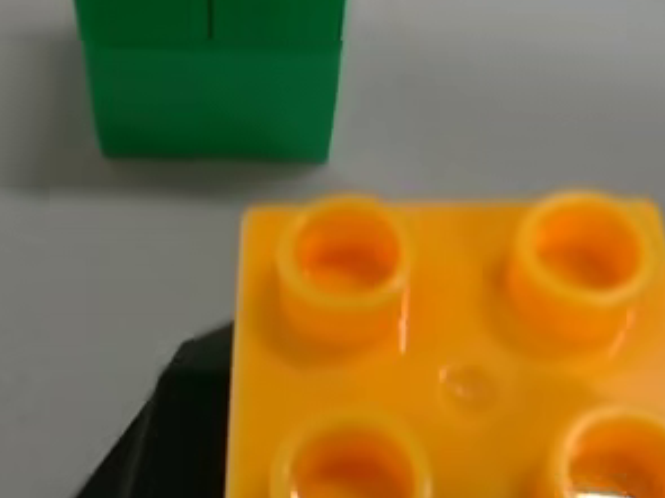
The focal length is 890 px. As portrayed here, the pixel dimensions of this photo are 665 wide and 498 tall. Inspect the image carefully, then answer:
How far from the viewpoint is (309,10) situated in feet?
0.350

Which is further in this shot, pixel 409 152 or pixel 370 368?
pixel 409 152

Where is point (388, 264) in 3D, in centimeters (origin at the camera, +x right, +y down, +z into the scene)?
(0.4, 0.1, 7.1)

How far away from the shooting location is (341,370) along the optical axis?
6.6cm

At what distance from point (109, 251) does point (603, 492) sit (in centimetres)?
7.2

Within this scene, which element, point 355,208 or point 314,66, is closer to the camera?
point 355,208

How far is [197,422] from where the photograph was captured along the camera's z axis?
0.070m

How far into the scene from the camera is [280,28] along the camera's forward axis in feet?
0.356

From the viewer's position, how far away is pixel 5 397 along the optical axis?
0.095 meters

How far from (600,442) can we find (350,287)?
23 millimetres

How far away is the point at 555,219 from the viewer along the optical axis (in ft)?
0.229

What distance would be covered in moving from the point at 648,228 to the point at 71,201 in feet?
0.252

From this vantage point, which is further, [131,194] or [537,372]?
[131,194]

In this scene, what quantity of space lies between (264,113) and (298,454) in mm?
68

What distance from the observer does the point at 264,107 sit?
11.9cm

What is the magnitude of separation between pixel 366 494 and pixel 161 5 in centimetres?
6.7

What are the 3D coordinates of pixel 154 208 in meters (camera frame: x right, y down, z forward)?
(-0.024, -0.005, 0.119)

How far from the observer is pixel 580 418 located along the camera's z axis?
5.9 centimetres

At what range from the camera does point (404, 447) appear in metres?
0.059

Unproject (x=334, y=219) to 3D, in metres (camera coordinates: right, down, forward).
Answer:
(0.000, -0.002, 0.071)

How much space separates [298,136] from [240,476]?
6.9cm
